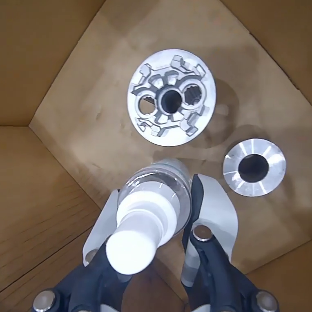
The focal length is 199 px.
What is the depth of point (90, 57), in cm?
18.5
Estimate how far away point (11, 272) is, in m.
0.131
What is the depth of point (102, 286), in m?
0.076
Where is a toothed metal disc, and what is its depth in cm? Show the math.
Location: (174, 130)
Edge pixels: (171, 49), (171, 146)
Apparent span = 146 - 49 = 97 px
Actual span ≈ 6.2 cm
Distance = focal length * actual span / apparent span = 199 * 6.2 / 97 = 12.7 cm
